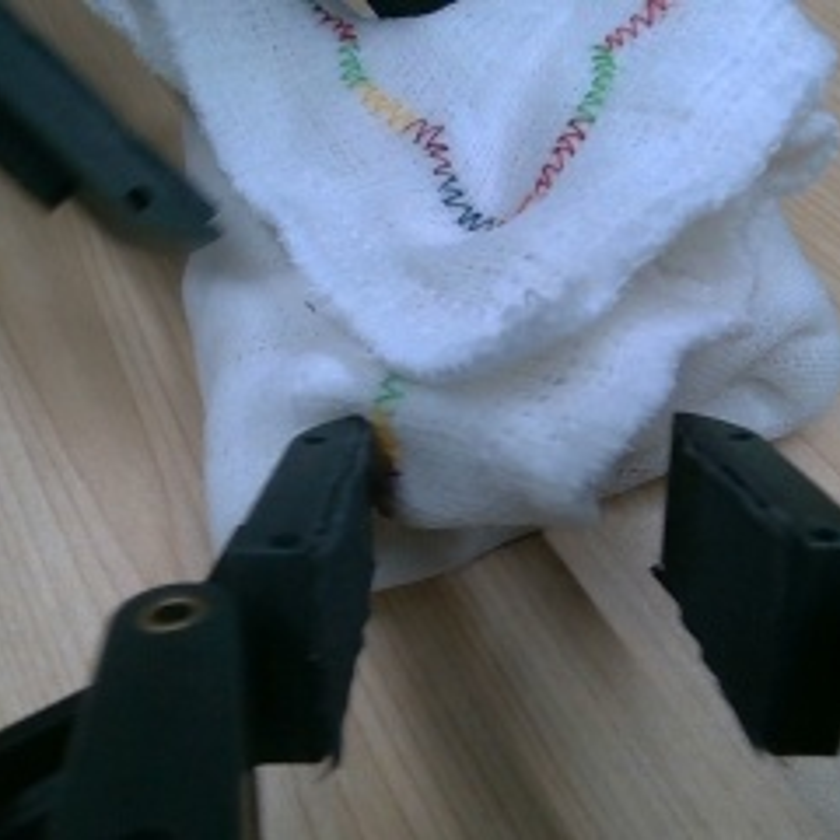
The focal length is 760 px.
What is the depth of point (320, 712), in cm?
7.0
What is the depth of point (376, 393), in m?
0.09
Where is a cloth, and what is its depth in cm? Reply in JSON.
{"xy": [505, 274], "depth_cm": 9.8}
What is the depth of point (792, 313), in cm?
10.1
